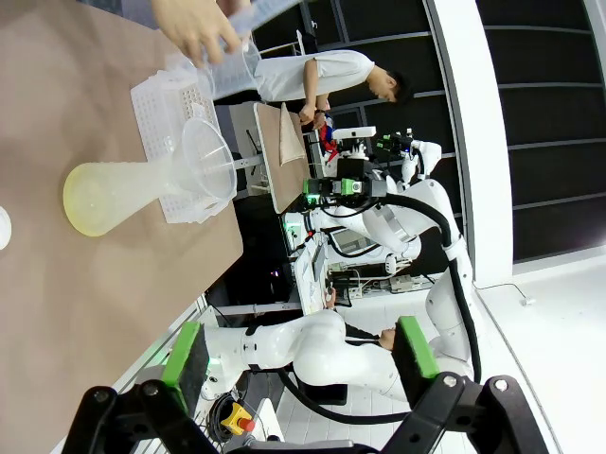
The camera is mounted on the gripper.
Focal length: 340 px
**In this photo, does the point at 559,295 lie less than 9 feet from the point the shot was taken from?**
No

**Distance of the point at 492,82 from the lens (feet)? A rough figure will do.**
13

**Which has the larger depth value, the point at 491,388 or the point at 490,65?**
point at 490,65

